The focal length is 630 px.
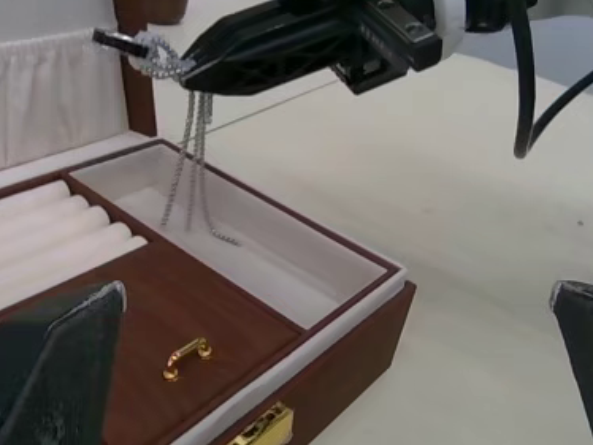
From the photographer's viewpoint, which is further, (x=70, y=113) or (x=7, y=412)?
(x=70, y=113)

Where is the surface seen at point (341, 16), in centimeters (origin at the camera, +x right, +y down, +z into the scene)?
(1.8, -8.2, 25.1)

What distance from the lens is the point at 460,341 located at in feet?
1.088

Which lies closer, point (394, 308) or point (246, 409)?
point (246, 409)

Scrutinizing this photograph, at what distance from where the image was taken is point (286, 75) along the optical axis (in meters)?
0.263

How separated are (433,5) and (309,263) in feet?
0.404

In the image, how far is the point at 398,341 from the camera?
32.6 centimetres

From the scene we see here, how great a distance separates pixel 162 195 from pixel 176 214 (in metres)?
0.019

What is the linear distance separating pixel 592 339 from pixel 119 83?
313mm

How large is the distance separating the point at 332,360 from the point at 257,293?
0.174 feet

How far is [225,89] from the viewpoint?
263mm

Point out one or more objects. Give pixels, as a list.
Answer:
- silvery chain (194, 165)

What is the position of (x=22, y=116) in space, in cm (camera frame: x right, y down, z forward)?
(-13.5, -5.3, 31.0)

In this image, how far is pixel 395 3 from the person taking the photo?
24.1cm

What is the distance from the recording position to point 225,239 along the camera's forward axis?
316 millimetres

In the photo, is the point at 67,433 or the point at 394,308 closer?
the point at 67,433

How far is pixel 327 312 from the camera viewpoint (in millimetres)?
268

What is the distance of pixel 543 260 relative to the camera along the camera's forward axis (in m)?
0.410
